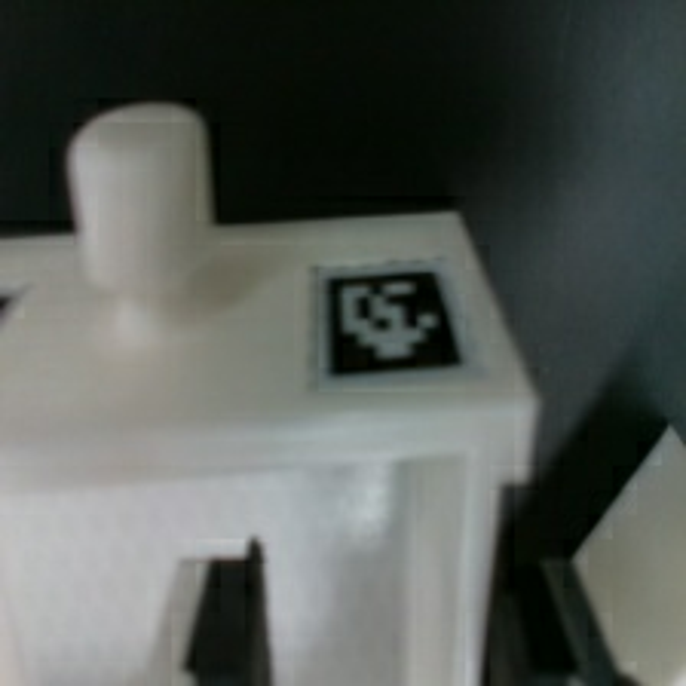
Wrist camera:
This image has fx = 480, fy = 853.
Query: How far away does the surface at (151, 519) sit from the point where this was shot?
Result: 116mm.
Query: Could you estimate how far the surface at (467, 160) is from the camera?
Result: 99mm.
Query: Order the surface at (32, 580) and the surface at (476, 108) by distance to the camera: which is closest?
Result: The surface at (476, 108).
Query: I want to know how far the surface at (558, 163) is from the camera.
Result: 101mm.
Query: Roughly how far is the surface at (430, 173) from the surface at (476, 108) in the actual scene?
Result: 11mm.
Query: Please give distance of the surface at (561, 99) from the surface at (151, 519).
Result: 105mm.
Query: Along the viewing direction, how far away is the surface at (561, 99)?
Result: 97mm.
